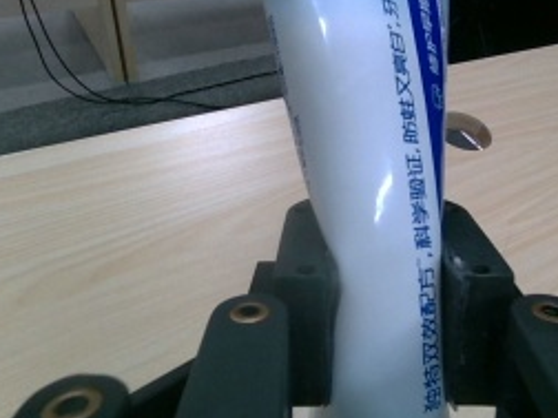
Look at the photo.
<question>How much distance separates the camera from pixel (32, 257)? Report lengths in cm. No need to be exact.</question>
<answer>Roughly 27 cm from the viewpoint.</answer>
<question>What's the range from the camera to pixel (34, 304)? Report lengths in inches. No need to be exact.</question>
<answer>Roughly 10 in.</answer>
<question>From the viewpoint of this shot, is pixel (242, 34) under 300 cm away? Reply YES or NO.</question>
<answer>YES</answer>
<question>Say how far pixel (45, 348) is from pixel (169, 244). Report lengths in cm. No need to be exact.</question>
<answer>~8 cm</answer>
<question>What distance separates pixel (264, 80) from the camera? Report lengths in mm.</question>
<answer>That's 1563 mm.</answer>
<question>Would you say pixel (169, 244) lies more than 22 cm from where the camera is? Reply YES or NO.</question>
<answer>YES</answer>
